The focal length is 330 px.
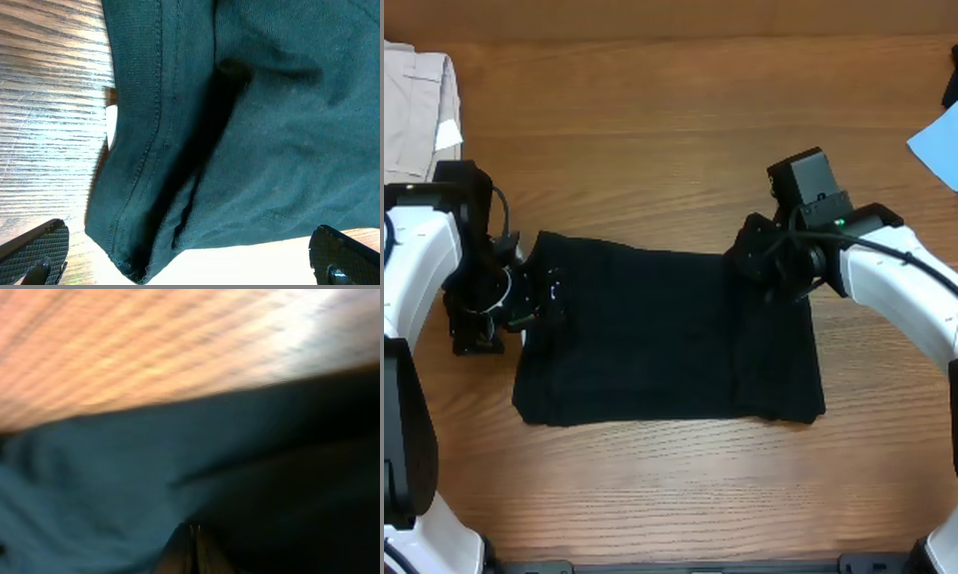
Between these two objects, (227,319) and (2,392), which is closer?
(227,319)

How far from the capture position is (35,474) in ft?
0.588

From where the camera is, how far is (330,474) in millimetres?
113

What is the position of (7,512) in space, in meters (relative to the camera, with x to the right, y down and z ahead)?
(-0.109, 0.048, 0.195)

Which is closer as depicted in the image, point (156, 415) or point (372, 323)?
point (372, 323)

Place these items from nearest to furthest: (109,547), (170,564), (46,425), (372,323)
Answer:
1. (170,564)
2. (372,323)
3. (109,547)
4. (46,425)

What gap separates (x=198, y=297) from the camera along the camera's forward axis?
0.420 ft

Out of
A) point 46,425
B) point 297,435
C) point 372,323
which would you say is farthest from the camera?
point 46,425

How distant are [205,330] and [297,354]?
0.125 ft

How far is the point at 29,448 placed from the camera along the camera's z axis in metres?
0.185

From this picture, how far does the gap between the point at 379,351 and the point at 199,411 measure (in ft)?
0.232

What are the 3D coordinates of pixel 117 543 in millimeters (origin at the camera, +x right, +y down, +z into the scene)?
(-36, 56, 163)

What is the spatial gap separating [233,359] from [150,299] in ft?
0.150

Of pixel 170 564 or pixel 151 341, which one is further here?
pixel 151 341

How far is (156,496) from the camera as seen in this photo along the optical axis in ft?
0.498

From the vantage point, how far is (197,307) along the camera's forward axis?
130mm

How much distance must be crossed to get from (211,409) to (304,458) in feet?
0.141

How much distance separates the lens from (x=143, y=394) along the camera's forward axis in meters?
0.156

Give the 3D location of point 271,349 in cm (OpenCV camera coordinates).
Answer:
(3.1, -3.1, 12.0)

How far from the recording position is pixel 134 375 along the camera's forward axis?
0.156 m

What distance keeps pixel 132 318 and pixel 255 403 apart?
0.069 metres

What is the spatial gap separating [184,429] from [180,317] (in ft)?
0.157

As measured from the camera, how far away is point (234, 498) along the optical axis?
13.0cm
